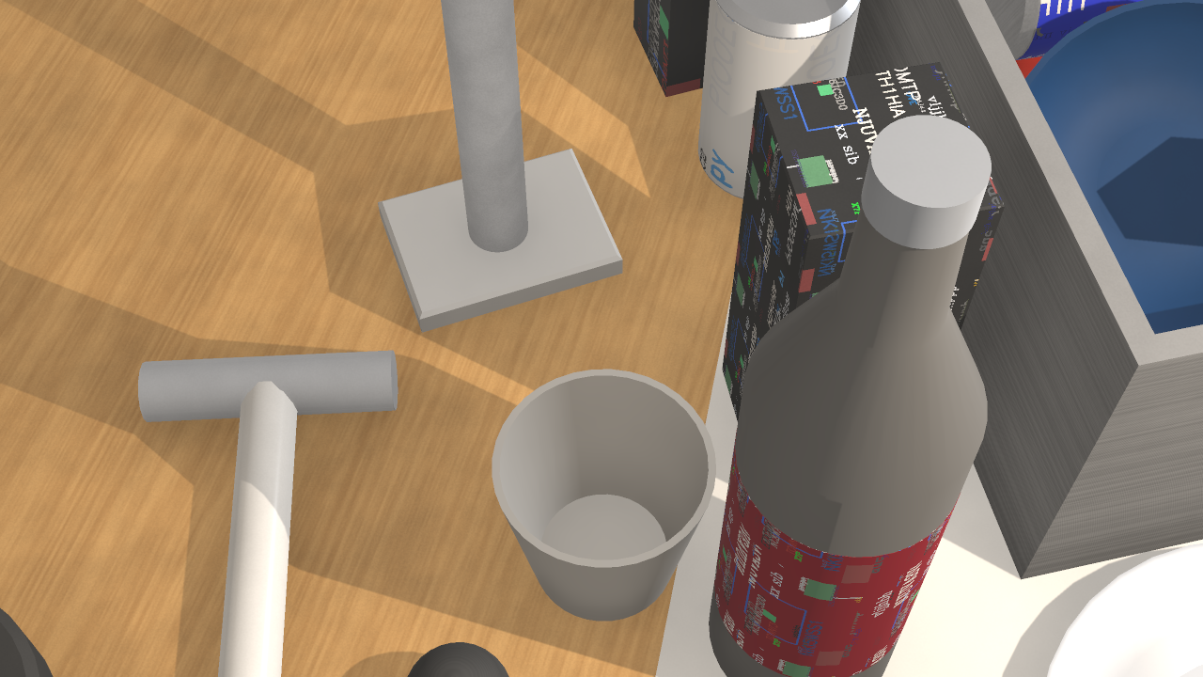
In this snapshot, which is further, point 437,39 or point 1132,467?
point 437,39

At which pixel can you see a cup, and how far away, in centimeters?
[603, 487], 66.4 centimeters

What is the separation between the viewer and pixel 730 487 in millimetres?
530

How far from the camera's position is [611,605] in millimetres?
616

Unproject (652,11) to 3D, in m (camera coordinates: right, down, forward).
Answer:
(0.026, -0.164, 0.777)

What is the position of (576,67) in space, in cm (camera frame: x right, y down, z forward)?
(-1.3, -14.2, 80.9)

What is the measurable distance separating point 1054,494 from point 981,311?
0.083 meters

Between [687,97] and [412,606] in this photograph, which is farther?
[687,97]

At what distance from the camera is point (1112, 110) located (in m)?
0.673

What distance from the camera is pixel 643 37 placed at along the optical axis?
2.654 ft

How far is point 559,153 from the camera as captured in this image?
0.758m

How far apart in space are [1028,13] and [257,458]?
15.07 inches

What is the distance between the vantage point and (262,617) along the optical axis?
616 mm

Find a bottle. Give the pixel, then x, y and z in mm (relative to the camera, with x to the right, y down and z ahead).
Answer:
(856, 428), at (74, 26, 447)

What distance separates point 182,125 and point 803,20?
0.327 metres

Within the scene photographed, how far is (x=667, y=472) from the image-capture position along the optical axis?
635 millimetres

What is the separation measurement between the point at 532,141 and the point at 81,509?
28.1 centimetres

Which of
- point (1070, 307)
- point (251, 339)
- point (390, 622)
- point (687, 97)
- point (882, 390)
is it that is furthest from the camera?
point (687, 97)

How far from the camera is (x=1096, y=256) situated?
531mm
